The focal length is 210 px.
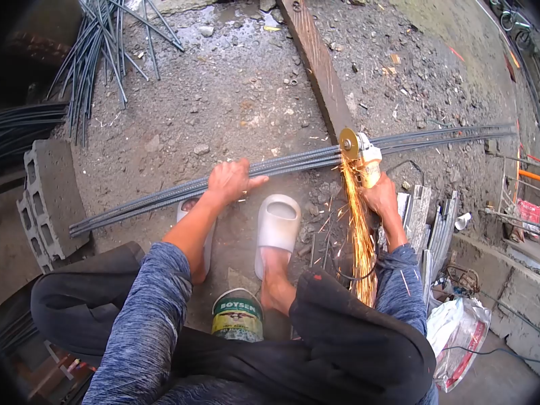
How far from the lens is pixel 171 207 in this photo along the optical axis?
58.4 cm

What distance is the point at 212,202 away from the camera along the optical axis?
43.3 cm

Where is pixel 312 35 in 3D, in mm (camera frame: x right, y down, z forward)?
(120, -498, 457)

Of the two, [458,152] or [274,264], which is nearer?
[274,264]

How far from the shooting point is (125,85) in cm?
46.8

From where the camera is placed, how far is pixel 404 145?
2.082 ft

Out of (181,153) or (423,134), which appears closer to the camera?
(181,153)

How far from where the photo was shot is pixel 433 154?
0.66m

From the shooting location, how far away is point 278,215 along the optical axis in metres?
0.58

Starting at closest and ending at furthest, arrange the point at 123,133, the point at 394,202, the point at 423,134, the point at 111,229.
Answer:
the point at 394,202
the point at 123,133
the point at 111,229
the point at 423,134

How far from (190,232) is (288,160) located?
1.091ft

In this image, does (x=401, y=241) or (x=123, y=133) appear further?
(x=123, y=133)

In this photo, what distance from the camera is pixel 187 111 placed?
533 millimetres

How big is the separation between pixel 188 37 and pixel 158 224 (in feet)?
2.01

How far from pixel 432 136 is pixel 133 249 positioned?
1.06 m

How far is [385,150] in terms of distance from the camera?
634 mm

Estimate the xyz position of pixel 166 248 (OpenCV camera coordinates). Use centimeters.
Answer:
(-16.1, 7.1, 28.9)

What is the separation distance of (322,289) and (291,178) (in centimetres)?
34.7

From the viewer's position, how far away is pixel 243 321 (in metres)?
0.53

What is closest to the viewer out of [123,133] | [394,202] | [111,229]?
[394,202]

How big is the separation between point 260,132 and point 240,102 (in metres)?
0.11

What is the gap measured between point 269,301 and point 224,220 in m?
0.27

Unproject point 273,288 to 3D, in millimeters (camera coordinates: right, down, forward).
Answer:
(8, 218, 493)
